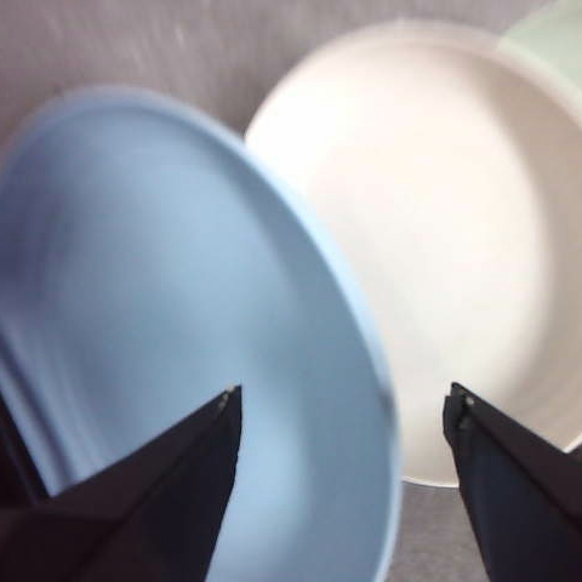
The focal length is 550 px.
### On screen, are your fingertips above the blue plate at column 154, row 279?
no

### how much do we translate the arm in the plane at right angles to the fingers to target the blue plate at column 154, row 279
left by 72 millimeters, up by 2 millimeters

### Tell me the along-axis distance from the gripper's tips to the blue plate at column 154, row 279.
84 millimeters

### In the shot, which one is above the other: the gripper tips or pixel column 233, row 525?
the gripper tips

